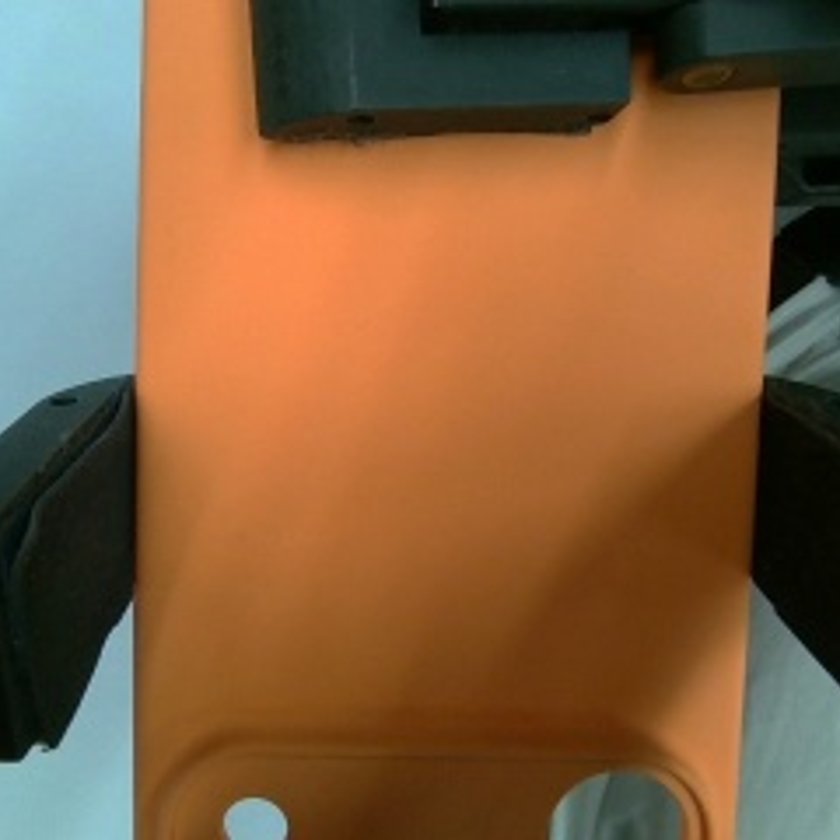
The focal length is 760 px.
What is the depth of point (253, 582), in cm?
8.5
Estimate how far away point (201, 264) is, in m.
0.083
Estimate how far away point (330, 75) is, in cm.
7.0
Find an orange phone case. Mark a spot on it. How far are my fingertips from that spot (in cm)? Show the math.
Where the fingertips would meet: at (460, 433), depth ≈ 11.2 cm
Orange phone case: at (449, 313), depth ≈ 8.4 cm
Ahead = object depth - fingertip depth = 8.4 - 11.2 = -2.8 cm
Right of the fingertips ≈ -0.4 cm
Down from the fingertips ≈ -1.4 cm
Straight-line distance = √(ahead² + right² + down²) = √((-2.8)² + (-0.4)² + (-1.4)²) = 3.2 cm
